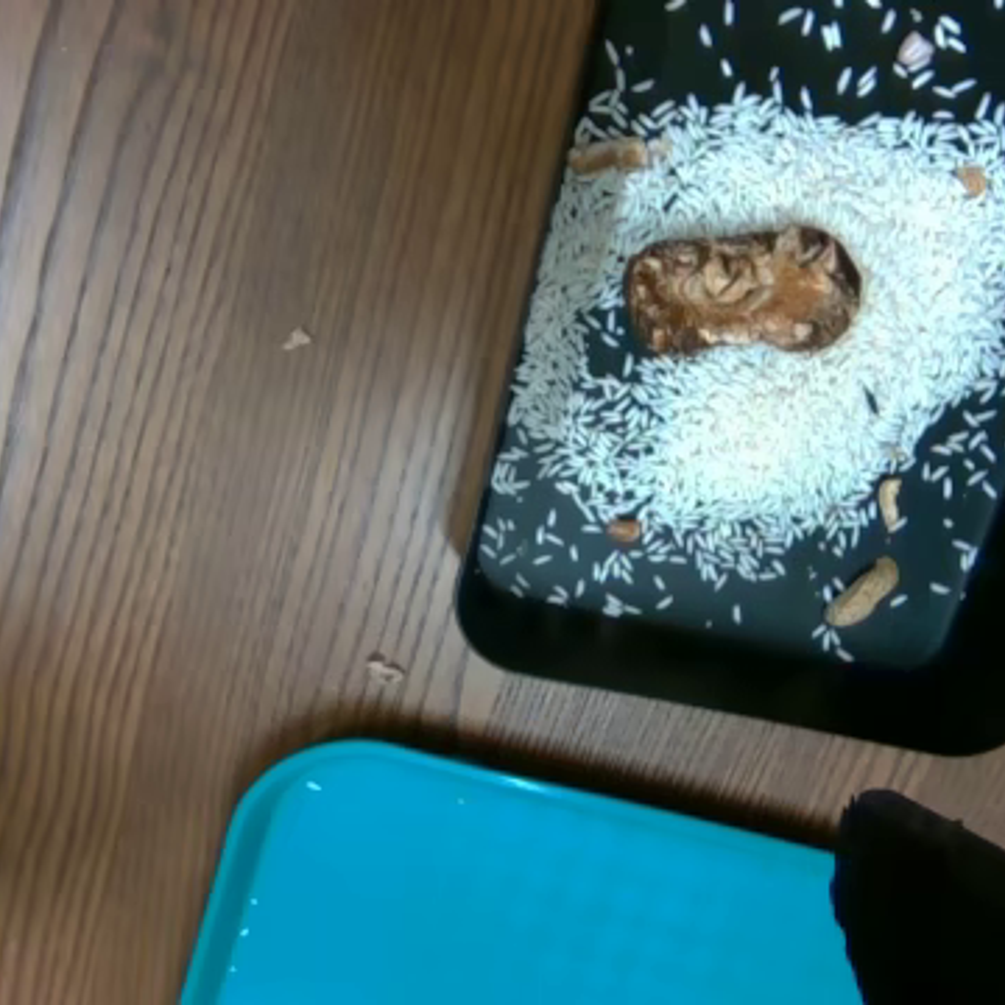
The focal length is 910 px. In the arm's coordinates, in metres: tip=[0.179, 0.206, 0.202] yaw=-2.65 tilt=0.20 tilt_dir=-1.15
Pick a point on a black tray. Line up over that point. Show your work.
Black tray: at (942, 688)
Going straight down, the gripper lands at: (397, 444)
Error right in the image ≈ 0.187 m
Error up in the image ≈ -0.081 m
Image right, in the arm's axes = (cos(yaw), sin(yaw)) = (cos(-2.65), sin(-2.65)) = (-0.882, -0.472)
Image up, in the arm's axes = (-sin(yaw), cos(yaw)) = (0.472, -0.882)
Move = error right · image right + error up · image up = 0.187 · (-0.882, -0.472) + (-0.081) · (0.472, -0.882) = (-0.203, -0.017) m
Target = tip + move = (0.179, 0.206) + (-0.203, -0.017) = (-0.024, 0.189) m
Length of the move = √((-0.203)² + (-0.017)²) = 0.204 m
Lined up to begin with (within 0.02 m)? 0.204 ≥ 0.02, so no
